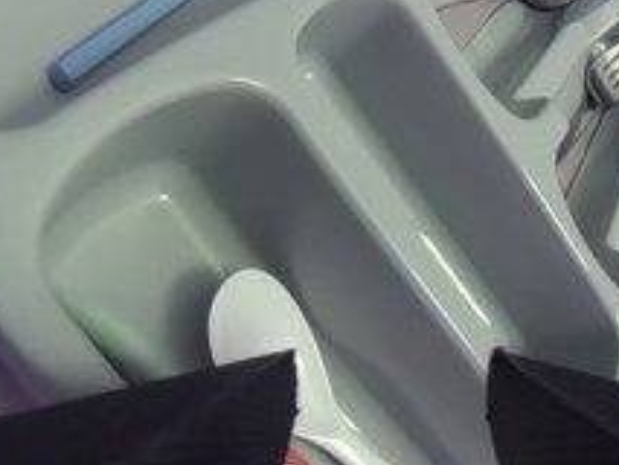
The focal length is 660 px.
### What is the depth value of point (10, 402) (mm)? Reply in plain English.
The range from the camera to point (10, 402) is 116 millimetres.

### Is point (510, 68) or is the white plastic spoon located at (260, 332) the farther one from the camera? Reply in plain English.
Between the white plastic spoon located at (260, 332) and point (510, 68), the one that lies farther from the camera is point (510, 68).

### For point (422, 79) and point (370, 216), how much farther from the camera is the first (mm)? Reply in plain English.
Seen from the camera, point (422, 79) lies further off than point (370, 216) by about 29 millimetres.

### Compute the depth of the metal fork located at (617, 71) in camera coordinates. (Unit: mm) Reply in plain English.
The metal fork located at (617, 71) has a depth from the camera of 318 millimetres.

### How far from the metal fork located at (617, 71) is the white plastic spoon located at (260, 332) (mm)? Reply in plain English.
The metal fork located at (617, 71) lies at a distance from the white plastic spoon located at (260, 332) of about 271 millimetres.

